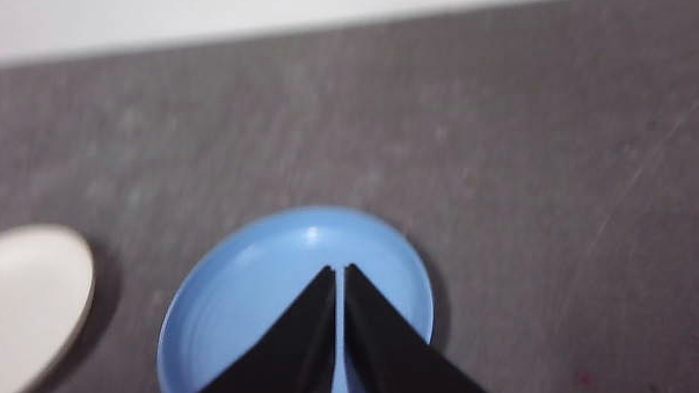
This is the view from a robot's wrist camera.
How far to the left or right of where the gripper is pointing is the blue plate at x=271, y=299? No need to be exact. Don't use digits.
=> left by five centimetres
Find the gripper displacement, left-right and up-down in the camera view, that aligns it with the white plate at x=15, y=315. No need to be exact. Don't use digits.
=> left by twenty-eight centimetres, then down by twenty-two centimetres
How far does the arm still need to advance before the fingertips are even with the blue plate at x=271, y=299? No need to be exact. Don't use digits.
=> twenty-four centimetres
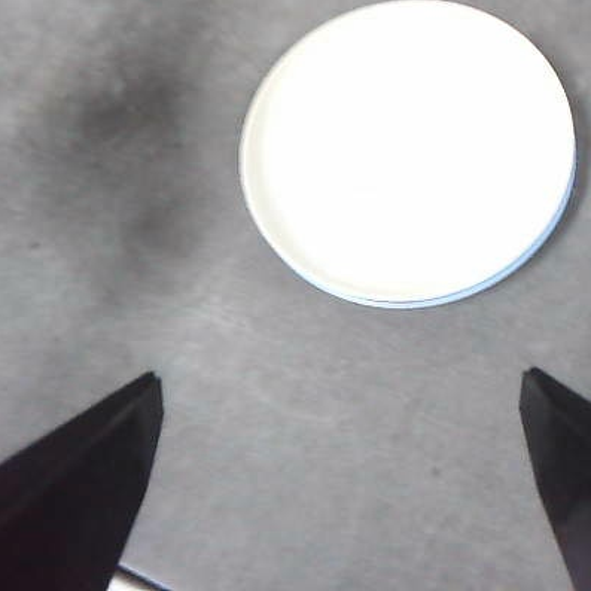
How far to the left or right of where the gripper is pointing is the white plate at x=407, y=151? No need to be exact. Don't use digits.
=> right by four centimetres
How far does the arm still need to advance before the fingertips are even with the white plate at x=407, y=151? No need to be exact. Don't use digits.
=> thirty-two centimetres
